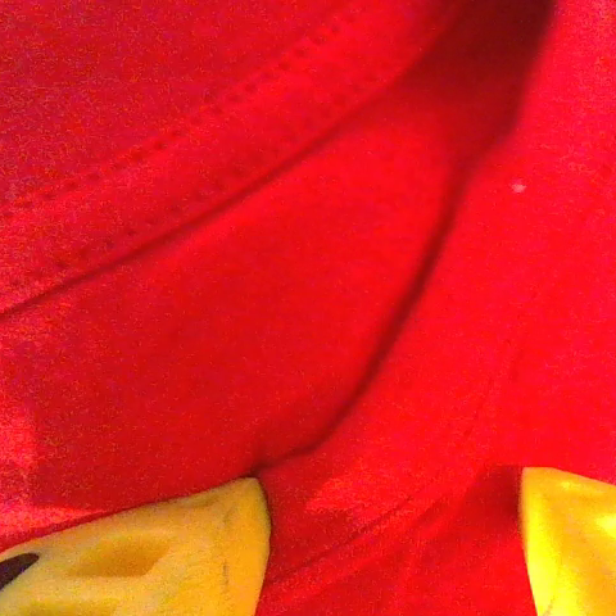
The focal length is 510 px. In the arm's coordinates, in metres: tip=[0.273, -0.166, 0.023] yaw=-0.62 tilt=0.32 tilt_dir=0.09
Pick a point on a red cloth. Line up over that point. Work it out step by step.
Red cloth: pixel (338, 250)
Going straight down, the gripper lands at: (386, 498)
Error right in the picture: about -0.007 m
Error up in the picture: about 0.046 m
Picture right, in the arm's axes = (cos(yaw), sin(yaw)) = (cos(-0.62), sin(-0.62)) = (0.814, -0.581)
Picture up, in the arm's axes = (-sin(yaw), cos(yaw)) = (0.581, 0.814)
Move = error right * picture right + error up * picture up = -0.007 * (0.814, -0.581) + 0.046 * (0.581, 0.814) = (0.021, 0.042) m
New position = tip + move = (0.273, -0.166) + (0.021, 0.042) = (0.294, -0.124) m
Length of the move = sqrt(0.021^2 + 0.042^2) = 0.047 m
Lined up before moving (within 0.02 m)? 0.047 >= 0.02, so no
